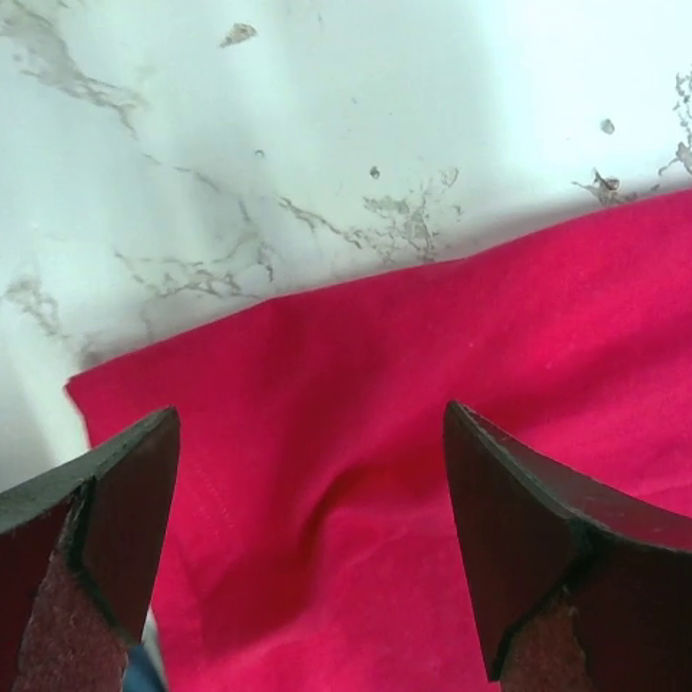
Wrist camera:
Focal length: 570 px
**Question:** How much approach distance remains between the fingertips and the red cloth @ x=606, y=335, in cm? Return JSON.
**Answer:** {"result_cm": 4.9}

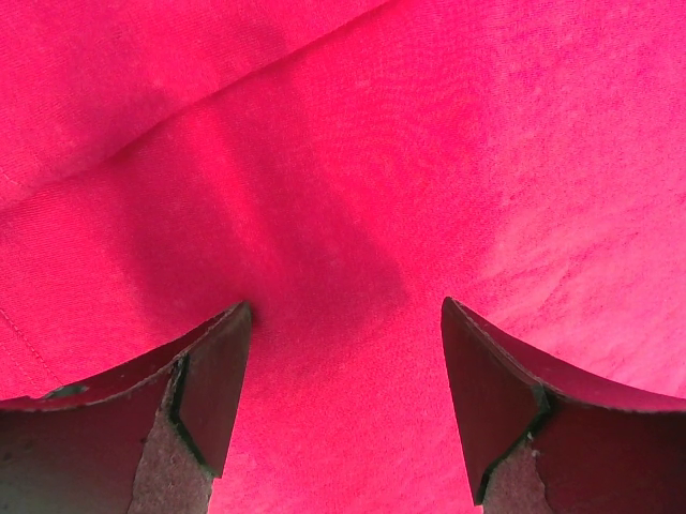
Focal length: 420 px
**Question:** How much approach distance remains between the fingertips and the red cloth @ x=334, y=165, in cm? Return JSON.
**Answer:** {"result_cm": 3.3}

